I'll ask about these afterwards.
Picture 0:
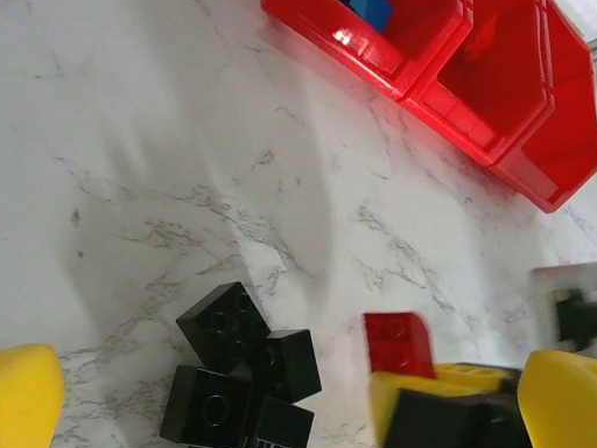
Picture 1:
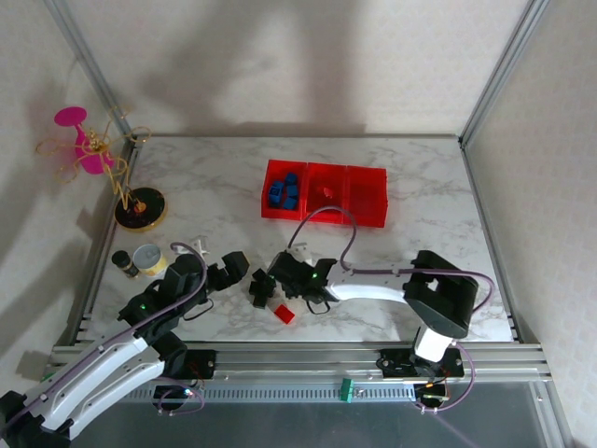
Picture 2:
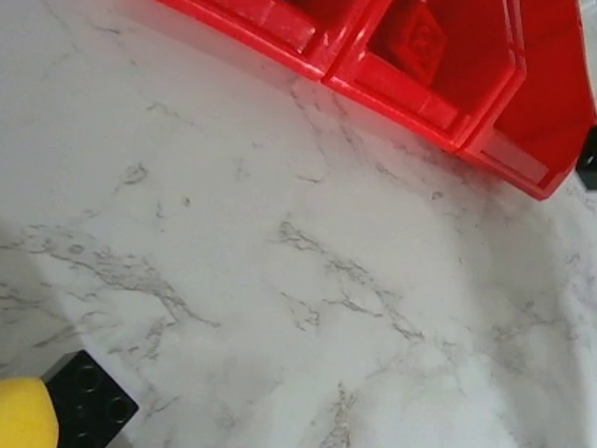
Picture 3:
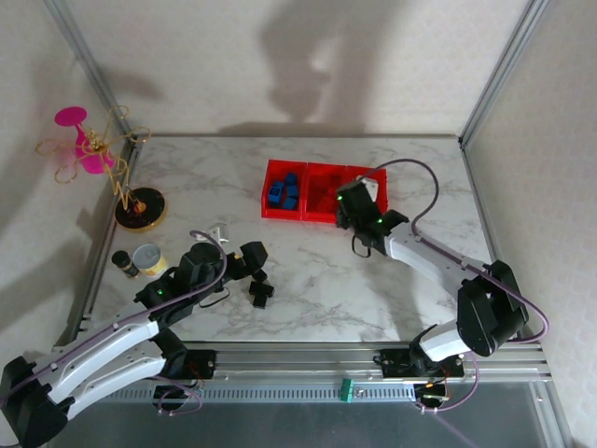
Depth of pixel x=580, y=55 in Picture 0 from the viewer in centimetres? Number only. 47.9
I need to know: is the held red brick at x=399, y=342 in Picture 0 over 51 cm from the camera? no
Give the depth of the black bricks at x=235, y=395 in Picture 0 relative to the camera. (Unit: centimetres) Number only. 20.5
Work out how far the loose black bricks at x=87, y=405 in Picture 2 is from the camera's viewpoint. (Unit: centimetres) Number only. 20.1
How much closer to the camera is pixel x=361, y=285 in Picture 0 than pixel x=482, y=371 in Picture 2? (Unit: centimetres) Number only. 7.9
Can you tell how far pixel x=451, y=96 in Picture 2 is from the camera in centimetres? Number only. 37.7
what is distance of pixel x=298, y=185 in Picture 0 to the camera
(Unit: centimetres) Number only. 28.8
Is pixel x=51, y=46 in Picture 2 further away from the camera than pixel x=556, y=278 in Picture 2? no
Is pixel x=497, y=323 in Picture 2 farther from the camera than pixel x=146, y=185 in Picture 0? yes
